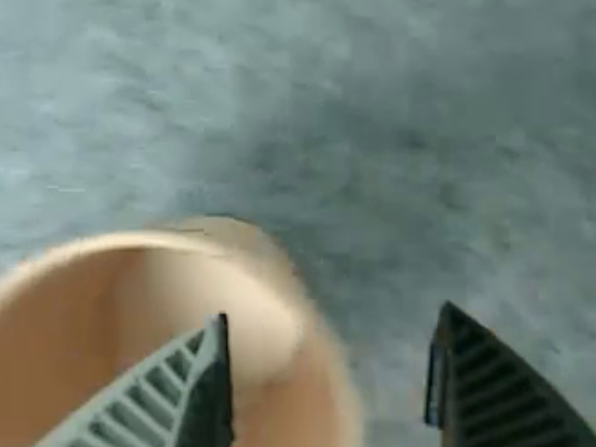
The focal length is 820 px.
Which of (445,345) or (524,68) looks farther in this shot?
(524,68)

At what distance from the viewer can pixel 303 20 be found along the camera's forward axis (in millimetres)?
211

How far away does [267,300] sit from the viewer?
0.714ft

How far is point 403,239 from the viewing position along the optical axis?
8.51 inches

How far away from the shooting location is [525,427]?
0.103 metres

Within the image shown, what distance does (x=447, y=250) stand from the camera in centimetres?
21.6

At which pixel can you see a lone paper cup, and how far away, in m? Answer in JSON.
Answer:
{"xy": [86, 351], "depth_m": 0.200}

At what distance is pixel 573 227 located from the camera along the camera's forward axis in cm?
21.4

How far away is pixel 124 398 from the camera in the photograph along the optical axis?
0.109 m

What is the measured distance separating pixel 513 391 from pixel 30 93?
0.154m

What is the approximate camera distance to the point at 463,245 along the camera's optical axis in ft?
0.708

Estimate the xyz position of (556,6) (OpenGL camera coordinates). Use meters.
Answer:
(0.065, 0.055, -0.208)

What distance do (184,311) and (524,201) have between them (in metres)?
0.094

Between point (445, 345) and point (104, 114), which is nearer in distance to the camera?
point (445, 345)

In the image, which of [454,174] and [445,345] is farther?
[454,174]

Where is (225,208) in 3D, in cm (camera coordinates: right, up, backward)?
(-1.9, 0.4, -21.8)

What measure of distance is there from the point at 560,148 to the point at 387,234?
5.0 cm

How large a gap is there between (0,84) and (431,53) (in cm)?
11.1
